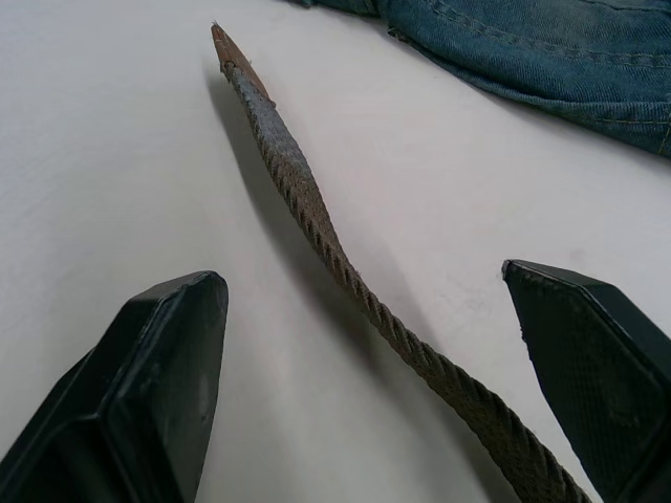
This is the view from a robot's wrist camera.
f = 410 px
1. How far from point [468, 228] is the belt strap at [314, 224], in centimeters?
6.9
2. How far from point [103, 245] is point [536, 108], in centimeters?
23.7
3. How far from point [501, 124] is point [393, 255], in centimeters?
12.4
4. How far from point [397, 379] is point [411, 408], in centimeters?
0.9
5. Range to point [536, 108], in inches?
9.4
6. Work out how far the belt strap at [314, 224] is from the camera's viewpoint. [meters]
0.127
